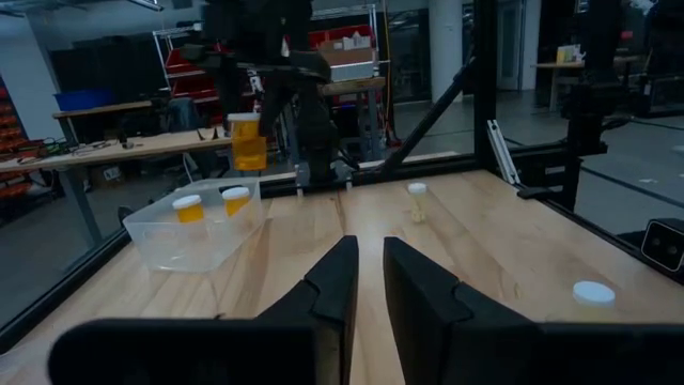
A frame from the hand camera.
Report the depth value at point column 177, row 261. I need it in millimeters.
Relative to the camera, point column 177, row 261 sits at a depth of 497 mm.
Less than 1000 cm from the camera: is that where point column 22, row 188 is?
Yes.
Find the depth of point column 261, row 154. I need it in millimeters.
Point column 261, row 154 appears at a camera distance of 442 mm.
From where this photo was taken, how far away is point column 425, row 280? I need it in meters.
From where the picture was taken, point column 425, row 280 is about 0.075 m away.
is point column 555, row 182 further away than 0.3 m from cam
Yes.
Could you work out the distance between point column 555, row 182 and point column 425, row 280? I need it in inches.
Taking depth into account, point column 555, row 182 and point column 425, row 280 are 33.2 in apart.
